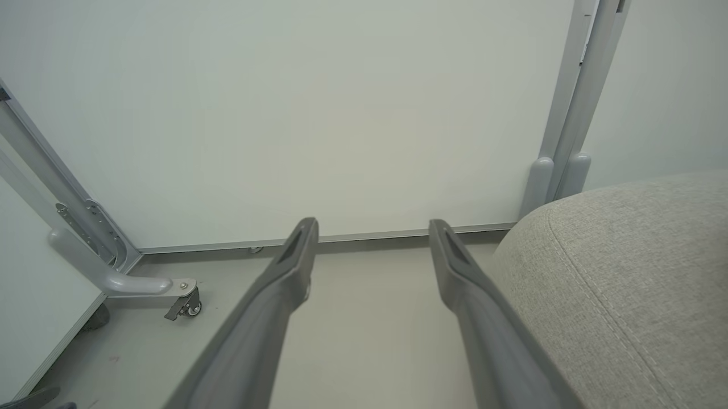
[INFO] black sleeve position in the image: No black sleeve visible.
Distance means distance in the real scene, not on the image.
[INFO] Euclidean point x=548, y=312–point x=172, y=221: 72 centimeters.
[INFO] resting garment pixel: Not found.
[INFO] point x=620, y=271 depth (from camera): 19 centimeters.
